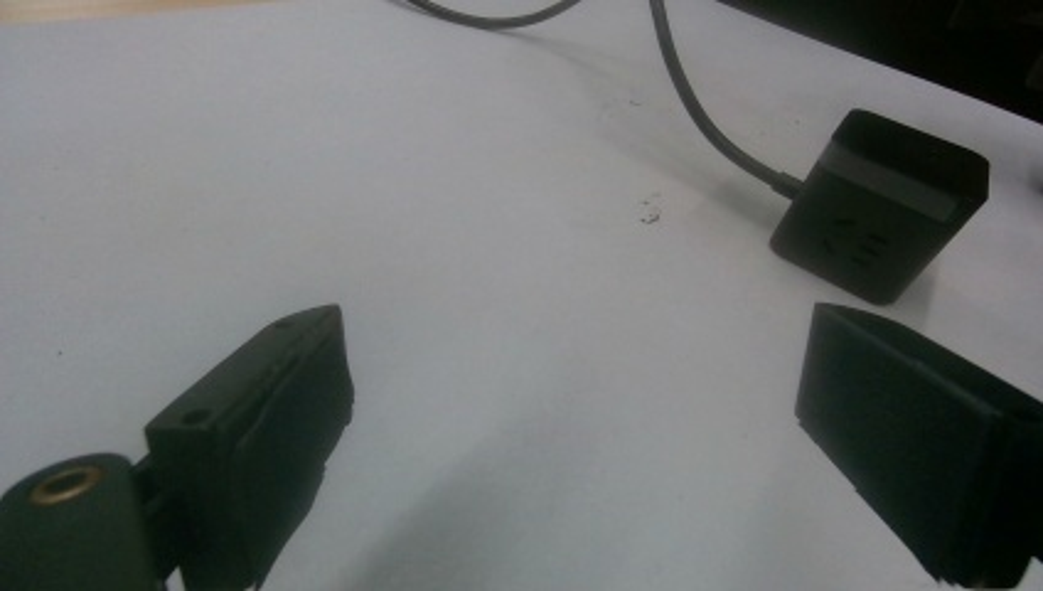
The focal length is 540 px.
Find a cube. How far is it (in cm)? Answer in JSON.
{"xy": [876, 203], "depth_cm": 21.4}
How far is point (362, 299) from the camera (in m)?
0.191
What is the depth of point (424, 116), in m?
0.290
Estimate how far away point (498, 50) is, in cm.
37.4
